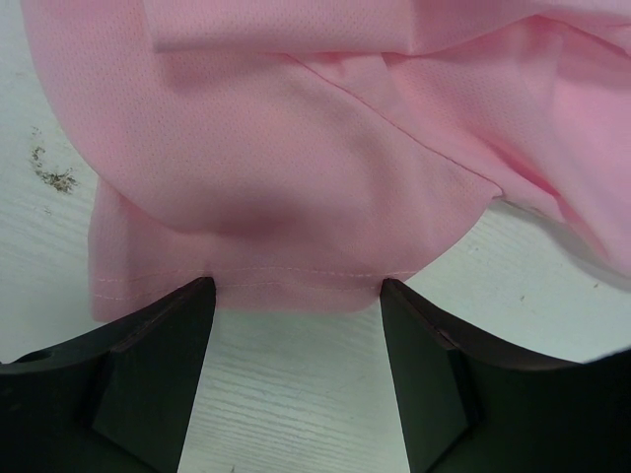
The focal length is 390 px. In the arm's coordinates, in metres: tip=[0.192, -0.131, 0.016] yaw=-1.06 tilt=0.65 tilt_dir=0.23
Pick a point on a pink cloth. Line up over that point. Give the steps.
Pink cloth: at (294, 152)
Where the gripper would land: (295, 283)
Gap right in the picture ≈ -0.002 m
Gap up in the picture ≈ 0.050 m
Picture right, in the arm's axes = (cos(yaw), sin(yaw)) = (cos(-1.06), sin(-1.06)) = (0.489, -0.872)
Picture up, in the arm's axes = (-sin(yaw), cos(yaw)) = (0.872, 0.489)
Move = gap right * picture right + gap up * picture up = -0.002 * (0.489, -0.872) + 0.050 * (0.872, 0.489) = (0.043, 0.026) m
New position = tip + move = (0.192, -0.131) + (0.043, 0.026) = (0.235, -0.105) m
Length of the move = sqrt(0.043^2 + 0.026^2) = 0.050 m
Lined up to begin with (within 0.02 m)? 0.050 >= 0.02, so no
